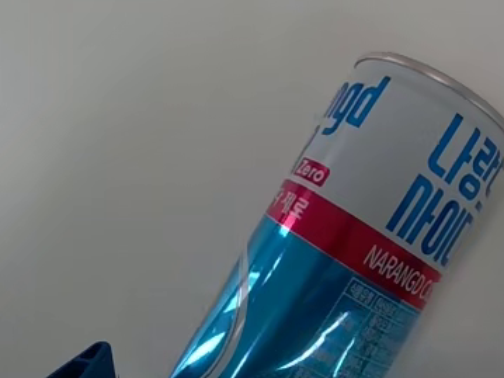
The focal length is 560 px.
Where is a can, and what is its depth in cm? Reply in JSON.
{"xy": [320, 305], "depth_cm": 13.3}
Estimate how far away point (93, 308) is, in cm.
19.9
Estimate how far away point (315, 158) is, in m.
0.141
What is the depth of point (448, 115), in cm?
13.3
